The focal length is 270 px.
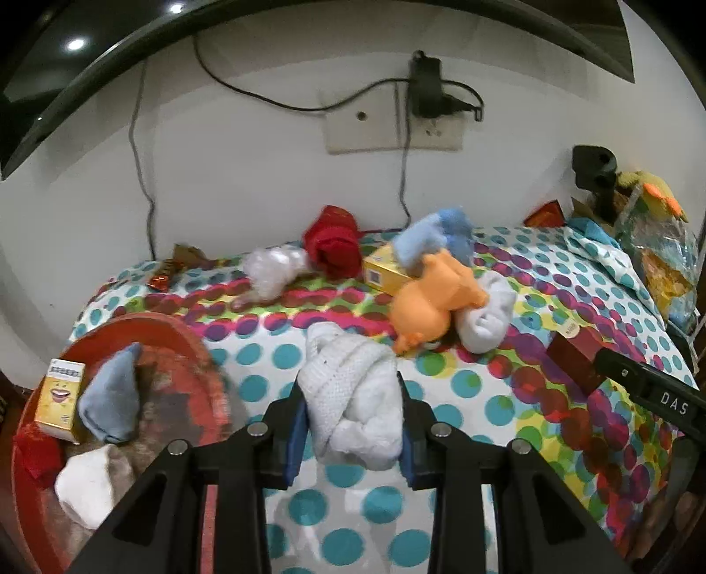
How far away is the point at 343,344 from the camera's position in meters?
0.11

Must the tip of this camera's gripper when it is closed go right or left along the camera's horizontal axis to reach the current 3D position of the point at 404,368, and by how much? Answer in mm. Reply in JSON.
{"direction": "right", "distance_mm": 43}

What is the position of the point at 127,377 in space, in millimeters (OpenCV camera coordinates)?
(-189, 62, 169)

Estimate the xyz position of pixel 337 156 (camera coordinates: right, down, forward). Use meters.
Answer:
(-0.013, -0.178, 0.291)

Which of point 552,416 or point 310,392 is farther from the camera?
point 552,416

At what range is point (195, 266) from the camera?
13.73 inches

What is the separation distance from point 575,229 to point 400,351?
415 millimetres

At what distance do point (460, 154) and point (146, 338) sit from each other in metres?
0.43

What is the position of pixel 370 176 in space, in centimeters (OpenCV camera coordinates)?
(2.8, -16.0, 31.2)

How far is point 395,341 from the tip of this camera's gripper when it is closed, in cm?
8.5

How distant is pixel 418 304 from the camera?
7.44 inches

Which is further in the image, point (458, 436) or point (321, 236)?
point (321, 236)

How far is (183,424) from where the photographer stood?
171 mm

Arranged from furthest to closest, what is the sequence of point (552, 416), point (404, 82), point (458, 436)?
point (404, 82) > point (552, 416) > point (458, 436)

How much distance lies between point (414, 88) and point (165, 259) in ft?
1.36

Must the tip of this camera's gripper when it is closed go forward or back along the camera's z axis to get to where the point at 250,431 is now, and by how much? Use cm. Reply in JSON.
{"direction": "back", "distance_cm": 5.8}

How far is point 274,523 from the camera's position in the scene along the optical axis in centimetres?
12.0

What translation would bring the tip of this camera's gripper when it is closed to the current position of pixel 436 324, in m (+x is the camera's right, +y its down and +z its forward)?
(0.063, -0.021, 0.056)

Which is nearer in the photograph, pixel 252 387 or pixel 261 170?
pixel 252 387

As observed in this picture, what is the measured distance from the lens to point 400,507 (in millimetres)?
125

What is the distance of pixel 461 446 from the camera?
0.07m

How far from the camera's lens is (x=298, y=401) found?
0.300ft

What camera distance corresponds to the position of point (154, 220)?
31.0 cm

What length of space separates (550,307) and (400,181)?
23.3 cm

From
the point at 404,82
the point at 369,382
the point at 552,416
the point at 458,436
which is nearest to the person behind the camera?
the point at 458,436

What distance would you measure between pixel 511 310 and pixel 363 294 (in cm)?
14.1

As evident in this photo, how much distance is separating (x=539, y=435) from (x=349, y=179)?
33.0cm
